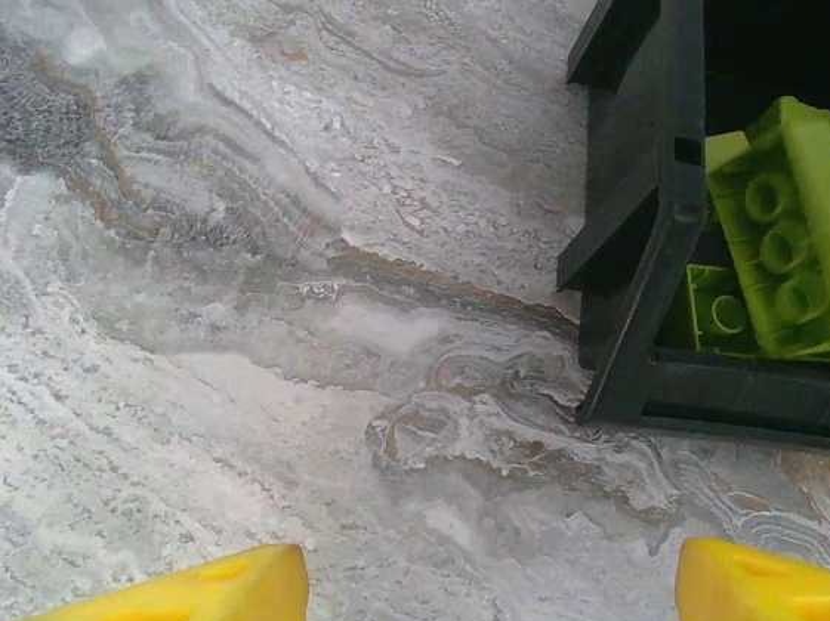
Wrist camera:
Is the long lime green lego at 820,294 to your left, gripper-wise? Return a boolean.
false
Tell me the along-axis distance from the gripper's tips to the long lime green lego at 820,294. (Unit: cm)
around 9.9 centimetres
